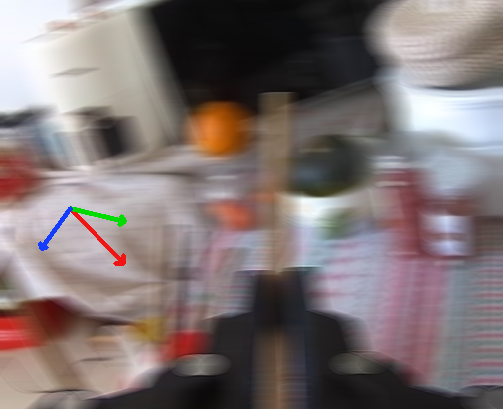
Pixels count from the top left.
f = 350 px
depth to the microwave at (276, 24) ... 0.607 metres
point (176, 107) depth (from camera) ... 0.661 metres
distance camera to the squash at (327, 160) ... 0.540 metres
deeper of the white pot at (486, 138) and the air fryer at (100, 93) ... The air fryer
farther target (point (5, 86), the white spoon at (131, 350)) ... Point (5, 86)
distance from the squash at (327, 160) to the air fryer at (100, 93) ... 0.428 metres
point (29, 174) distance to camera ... 0.789 metres
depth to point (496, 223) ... 0.466 metres
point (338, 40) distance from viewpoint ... 0.631 metres
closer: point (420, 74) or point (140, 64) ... Point (420, 74)
